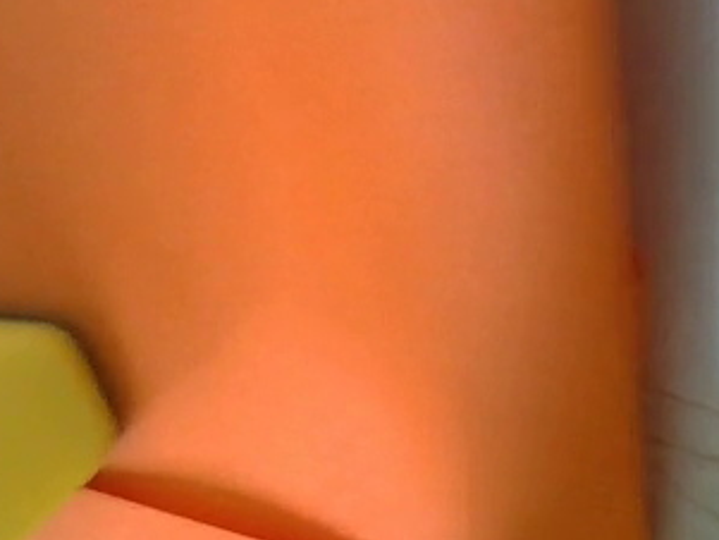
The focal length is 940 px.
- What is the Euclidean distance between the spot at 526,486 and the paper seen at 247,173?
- I get 1.4 inches.
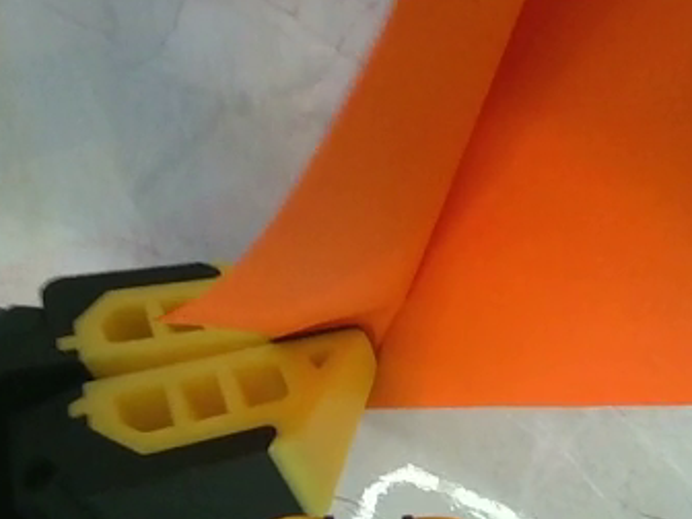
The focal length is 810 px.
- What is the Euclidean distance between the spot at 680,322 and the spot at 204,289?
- I get 3.9 inches.
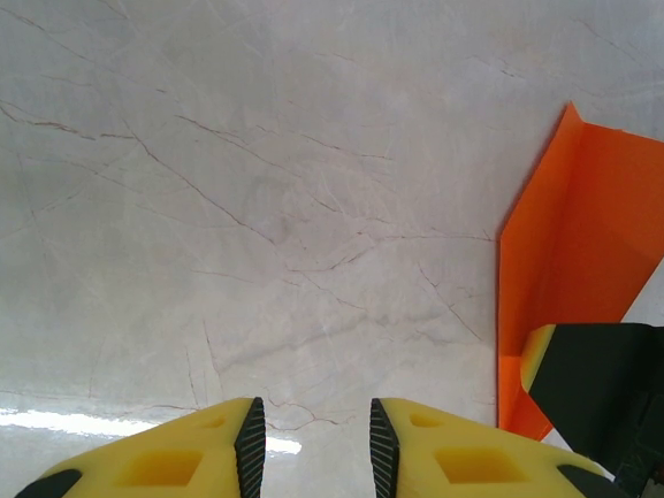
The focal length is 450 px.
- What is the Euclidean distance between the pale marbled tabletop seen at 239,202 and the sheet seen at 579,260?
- I get 7.3 inches.
